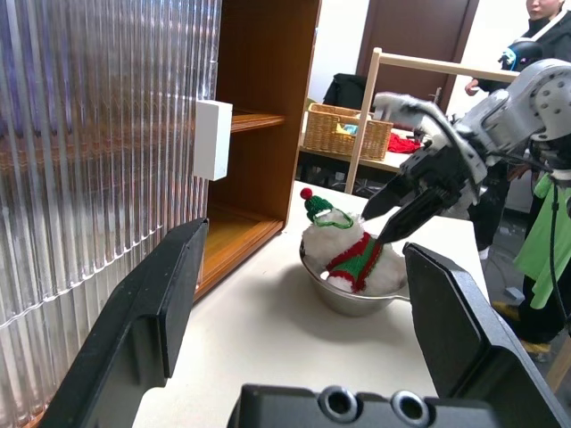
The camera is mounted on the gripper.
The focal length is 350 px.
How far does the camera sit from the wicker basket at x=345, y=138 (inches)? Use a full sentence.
The camera sees the wicker basket at x=345, y=138 at a depth of 47.5 in.

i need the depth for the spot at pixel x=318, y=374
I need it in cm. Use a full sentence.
Measured from the camera, the spot at pixel x=318, y=374 is 29.2 cm away.

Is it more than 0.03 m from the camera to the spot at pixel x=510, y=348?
yes

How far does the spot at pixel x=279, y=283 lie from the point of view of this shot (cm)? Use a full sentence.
Measured from the camera, the spot at pixel x=279, y=283 is 40.3 cm away.

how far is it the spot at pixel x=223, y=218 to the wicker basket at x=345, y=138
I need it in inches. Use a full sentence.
The vector from the spot at pixel x=223, y=218 to the wicker basket at x=345, y=138 has a length of 32.0 in.

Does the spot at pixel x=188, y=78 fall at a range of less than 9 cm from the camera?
no

